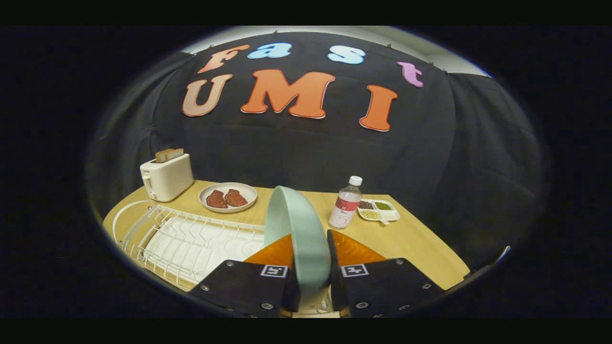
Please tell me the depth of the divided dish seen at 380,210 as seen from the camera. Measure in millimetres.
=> 519 millimetres
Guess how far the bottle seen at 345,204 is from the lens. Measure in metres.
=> 0.378 metres
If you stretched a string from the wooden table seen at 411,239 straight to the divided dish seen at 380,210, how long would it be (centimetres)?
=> 17.5 centimetres
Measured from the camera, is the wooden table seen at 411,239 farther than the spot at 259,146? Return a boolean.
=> False
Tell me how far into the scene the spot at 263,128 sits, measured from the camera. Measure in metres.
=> 0.558 metres
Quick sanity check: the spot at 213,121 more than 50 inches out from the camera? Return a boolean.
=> False
